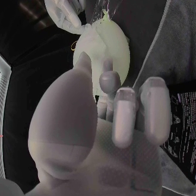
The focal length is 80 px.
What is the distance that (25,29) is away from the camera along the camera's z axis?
0.623 metres

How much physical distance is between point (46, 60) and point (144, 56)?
110.9cm

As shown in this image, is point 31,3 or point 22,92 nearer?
point 31,3

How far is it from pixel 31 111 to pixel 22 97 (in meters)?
0.267

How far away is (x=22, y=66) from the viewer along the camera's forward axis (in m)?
0.860

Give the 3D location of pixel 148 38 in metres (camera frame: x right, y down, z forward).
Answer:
(0.107, -0.091, 0.128)

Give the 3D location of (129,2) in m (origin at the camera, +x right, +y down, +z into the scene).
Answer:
(0.080, -0.170, 0.123)

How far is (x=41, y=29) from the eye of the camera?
76.9cm

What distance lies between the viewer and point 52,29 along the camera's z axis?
853 mm

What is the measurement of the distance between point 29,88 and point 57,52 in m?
0.550

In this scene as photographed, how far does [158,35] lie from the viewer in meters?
0.102

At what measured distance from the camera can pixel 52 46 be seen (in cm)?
90.2

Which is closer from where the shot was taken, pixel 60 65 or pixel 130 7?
pixel 130 7

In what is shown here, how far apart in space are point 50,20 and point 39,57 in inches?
17.72

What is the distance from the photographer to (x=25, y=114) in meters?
0.723

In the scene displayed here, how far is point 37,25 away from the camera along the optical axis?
2.292 feet

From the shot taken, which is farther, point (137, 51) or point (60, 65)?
point (60, 65)
